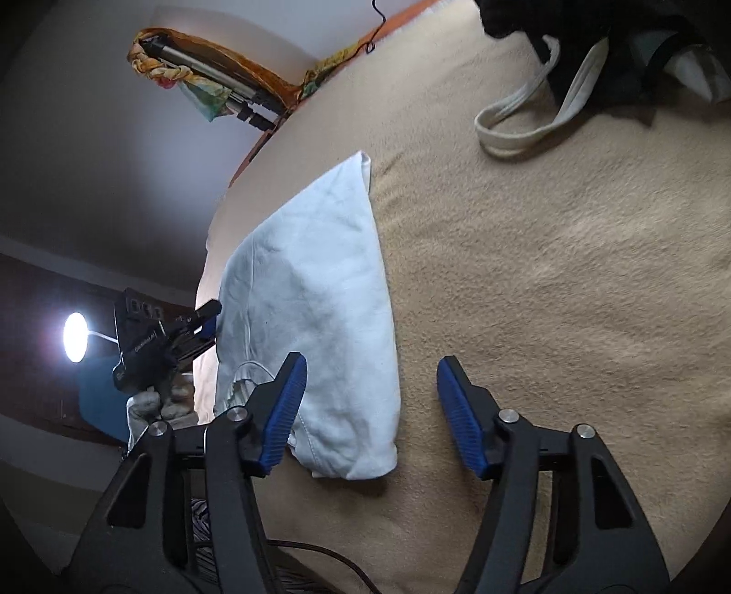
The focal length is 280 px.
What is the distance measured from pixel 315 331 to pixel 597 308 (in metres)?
0.134

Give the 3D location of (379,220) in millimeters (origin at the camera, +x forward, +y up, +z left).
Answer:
(175, 44, -7)

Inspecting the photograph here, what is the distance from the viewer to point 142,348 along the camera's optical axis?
22.6 centimetres

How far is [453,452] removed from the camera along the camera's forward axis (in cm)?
10.8

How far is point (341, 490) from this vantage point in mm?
146

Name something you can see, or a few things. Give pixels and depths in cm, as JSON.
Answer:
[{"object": "cream strap", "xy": [517, 138], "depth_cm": 10.9}]

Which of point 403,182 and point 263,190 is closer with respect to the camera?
point 403,182

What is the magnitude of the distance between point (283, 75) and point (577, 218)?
487mm

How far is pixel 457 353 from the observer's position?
0.395 ft

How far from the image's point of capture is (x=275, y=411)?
8.3 cm

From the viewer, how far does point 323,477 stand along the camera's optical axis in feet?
0.519

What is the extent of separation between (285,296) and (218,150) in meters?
0.560

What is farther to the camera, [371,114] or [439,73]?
[371,114]

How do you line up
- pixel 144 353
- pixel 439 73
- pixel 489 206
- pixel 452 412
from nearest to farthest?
pixel 452 412, pixel 489 206, pixel 439 73, pixel 144 353

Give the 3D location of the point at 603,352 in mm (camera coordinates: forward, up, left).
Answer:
(75, -23, -87)

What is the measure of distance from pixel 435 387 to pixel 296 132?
34.9 centimetres

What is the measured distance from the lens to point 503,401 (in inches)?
3.92

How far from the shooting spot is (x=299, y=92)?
368mm
